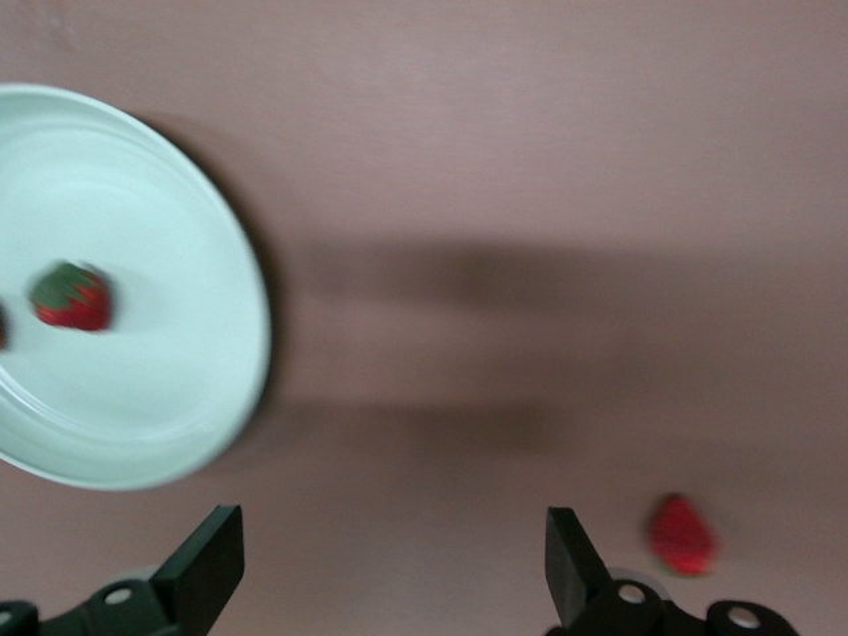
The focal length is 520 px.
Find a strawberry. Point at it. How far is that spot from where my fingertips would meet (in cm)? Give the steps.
Where the fingertips would meet: pixel (395, 517), depth ≈ 16.4 cm
Strawberry: pixel (69, 297), depth ≈ 24.1 cm
Ahead = object depth - fingertip depth = 24.1 - 16.4 = 7.7 cm
Right of the fingertips ≈ -16.0 cm
Down from the fingertips ≈ -7.5 cm
Total distance = √(ahead² + right² + down²) = √(7.7² + (-16.0)² + (-7.5)²) = 19.3 cm
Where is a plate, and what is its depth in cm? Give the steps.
Pixel: (125, 407)
Edge pixels: (135, 119), (135, 488)
Span in pixels = 488 - 119 = 369 px
Real span ≈ 18.5 cm
Distance from the camera = focal length × real span / span in pixels = 520 × 18.5 / 369 = 26.1 cm
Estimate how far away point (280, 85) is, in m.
0.234
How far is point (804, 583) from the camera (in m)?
0.278
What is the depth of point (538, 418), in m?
0.266
